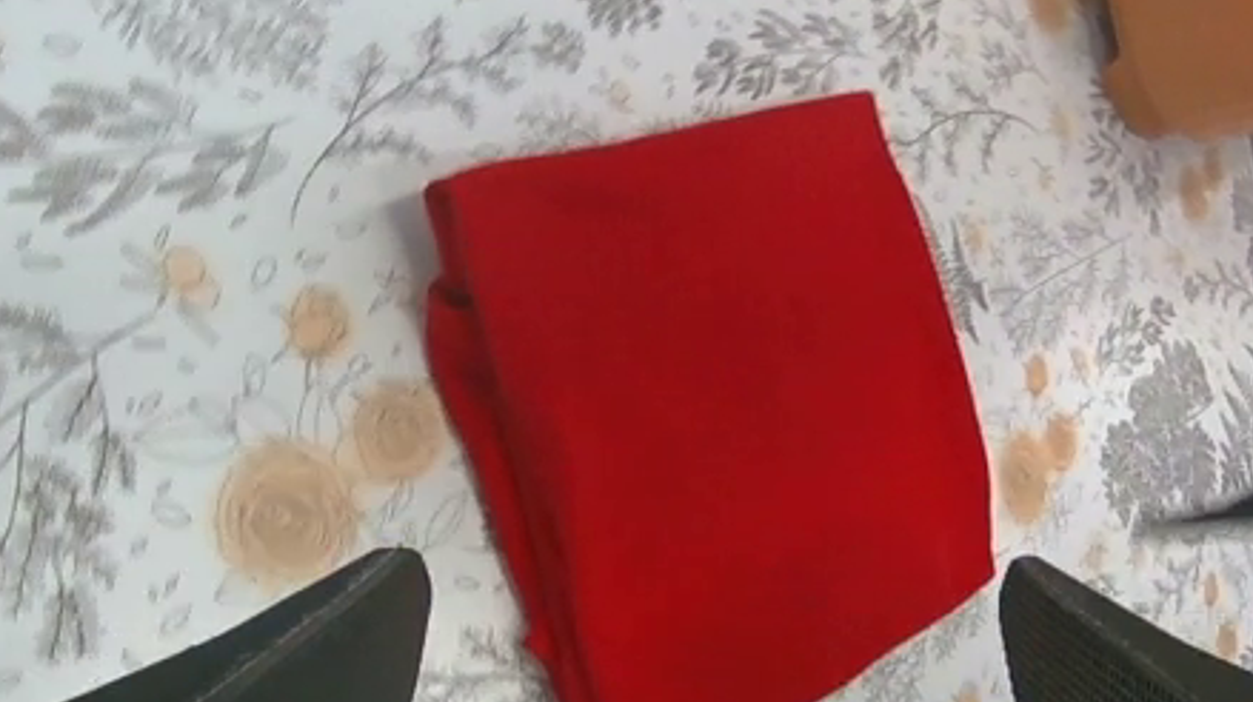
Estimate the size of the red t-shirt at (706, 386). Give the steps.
Real size ≈ 21.1 cm
Edges: (622, 143), (816, 701)
Size in the image = sqrt((816 - 622)^2 + (701 - 143)^2) = 591 px
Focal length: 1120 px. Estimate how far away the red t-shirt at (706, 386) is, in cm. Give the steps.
Depth = focal length * real size / size in the image = 1120 * 21.1 / 591 = 40.0 cm
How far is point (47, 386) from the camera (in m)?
0.273
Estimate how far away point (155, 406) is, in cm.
28.9
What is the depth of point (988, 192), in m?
0.556
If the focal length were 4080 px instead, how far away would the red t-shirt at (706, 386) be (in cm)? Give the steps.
Depth = focal length * real size / size in the image = 4080 * 21.1 / 591 = 145.7 cm
